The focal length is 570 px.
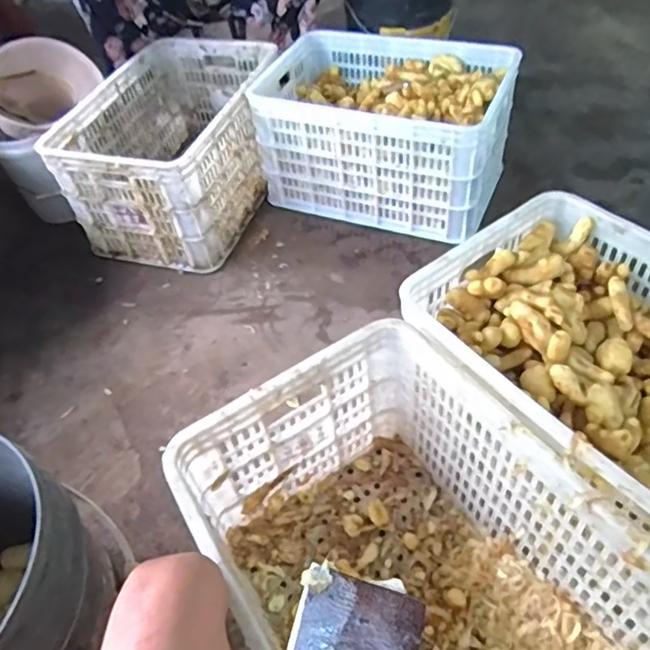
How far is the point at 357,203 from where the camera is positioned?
135.0cm

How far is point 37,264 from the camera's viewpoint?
1384mm

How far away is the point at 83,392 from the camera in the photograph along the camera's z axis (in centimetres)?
112.0

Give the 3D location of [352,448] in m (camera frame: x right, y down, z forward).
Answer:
(0.045, 0.199, 0.931)

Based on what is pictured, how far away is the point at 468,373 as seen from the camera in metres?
0.730

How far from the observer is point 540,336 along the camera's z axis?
0.805 metres

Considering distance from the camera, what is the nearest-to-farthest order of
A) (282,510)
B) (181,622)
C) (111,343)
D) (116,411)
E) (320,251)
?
(181,622) → (282,510) → (116,411) → (111,343) → (320,251)

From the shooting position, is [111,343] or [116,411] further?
[111,343]

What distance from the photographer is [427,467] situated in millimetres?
915

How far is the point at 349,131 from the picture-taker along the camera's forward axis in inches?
47.76

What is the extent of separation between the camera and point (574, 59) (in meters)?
1.952

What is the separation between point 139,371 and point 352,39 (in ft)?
3.205

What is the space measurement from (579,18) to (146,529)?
2232 millimetres

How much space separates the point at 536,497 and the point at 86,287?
1.071 meters

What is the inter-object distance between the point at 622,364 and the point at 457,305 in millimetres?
235

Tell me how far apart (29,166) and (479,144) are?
1003 mm

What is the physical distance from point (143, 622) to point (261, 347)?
0.688 m

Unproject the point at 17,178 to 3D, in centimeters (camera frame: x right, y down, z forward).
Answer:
(-72.7, -34.7, 135.7)

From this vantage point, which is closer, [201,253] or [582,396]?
[582,396]

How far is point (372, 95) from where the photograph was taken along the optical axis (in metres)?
1.373

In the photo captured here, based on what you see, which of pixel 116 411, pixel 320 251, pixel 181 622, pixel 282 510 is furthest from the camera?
pixel 320 251

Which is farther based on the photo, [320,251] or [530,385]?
[320,251]

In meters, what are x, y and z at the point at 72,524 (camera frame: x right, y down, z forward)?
(-0.262, 0.207, 0.596)
